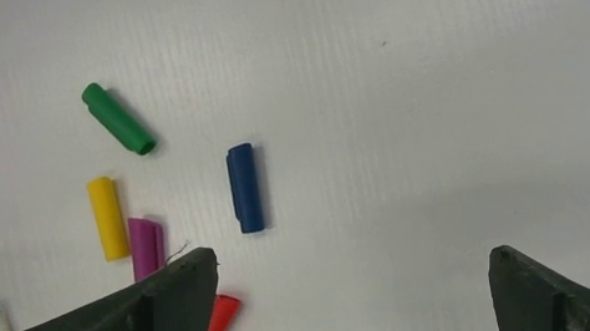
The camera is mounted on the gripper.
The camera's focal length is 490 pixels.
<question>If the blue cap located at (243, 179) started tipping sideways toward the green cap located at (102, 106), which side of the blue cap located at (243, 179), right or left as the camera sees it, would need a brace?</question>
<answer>Left</answer>
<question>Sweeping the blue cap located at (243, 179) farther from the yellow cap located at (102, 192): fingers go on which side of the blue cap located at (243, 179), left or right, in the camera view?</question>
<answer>Left</answer>
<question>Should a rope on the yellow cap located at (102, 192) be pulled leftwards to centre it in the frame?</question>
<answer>No</answer>
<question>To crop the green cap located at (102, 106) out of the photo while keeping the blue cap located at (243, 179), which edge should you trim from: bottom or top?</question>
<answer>Top</answer>
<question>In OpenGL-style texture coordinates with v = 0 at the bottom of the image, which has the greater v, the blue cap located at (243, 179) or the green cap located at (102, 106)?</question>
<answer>The green cap</answer>
